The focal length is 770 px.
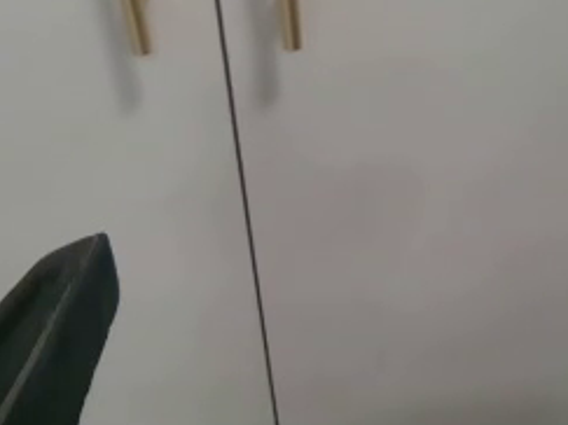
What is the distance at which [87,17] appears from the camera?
42.9cm

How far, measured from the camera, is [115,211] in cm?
50.6

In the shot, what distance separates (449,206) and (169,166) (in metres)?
0.18

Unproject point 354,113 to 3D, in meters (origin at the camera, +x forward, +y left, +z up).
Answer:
(0.466, -0.043, 0.059)

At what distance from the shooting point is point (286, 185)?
496 mm

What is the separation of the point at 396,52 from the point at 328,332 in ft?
0.75

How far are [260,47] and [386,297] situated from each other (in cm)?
21.1

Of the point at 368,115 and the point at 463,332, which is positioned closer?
the point at 368,115

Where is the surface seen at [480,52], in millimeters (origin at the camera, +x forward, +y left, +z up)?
(443, -113, 91)

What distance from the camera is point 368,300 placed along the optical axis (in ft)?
1.83

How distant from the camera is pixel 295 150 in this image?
482 mm

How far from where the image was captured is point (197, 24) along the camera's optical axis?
0.43 meters

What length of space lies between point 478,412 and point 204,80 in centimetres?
37.4

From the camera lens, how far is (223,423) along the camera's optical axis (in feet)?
2.10

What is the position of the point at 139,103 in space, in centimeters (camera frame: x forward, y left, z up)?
(46.0, 8.3, 6.2)

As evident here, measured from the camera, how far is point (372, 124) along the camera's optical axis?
1.544 feet

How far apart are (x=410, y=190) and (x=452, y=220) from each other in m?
0.04

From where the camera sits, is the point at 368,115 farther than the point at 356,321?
No

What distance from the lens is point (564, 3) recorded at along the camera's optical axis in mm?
426

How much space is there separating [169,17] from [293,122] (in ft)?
0.30
